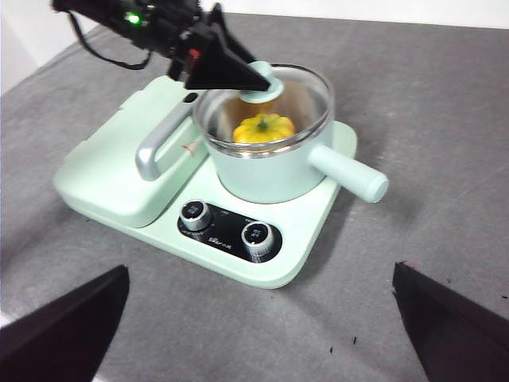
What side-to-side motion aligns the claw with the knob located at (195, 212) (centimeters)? Probably 7.6 cm to the left.
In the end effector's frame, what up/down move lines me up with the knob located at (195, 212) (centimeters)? Move the gripper 10.2 cm down.
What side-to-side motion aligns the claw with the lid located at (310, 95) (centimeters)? Probably 5.8 cm to the right.
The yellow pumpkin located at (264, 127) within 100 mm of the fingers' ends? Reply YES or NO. NO.
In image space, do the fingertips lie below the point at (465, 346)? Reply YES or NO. NO.
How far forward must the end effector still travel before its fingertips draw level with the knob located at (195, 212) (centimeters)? 27.1 cm or so.
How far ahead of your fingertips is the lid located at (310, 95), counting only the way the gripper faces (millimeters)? About 325 mm along the axis.
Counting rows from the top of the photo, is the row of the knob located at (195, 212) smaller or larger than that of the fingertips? The row number is smaller for the knob located at (195, 212).
